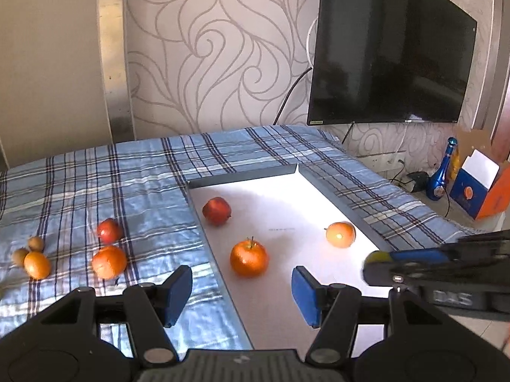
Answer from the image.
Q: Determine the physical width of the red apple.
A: 35mm
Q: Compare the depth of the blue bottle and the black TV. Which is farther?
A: The blue bottle
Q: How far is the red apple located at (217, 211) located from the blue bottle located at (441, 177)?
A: 1187mm
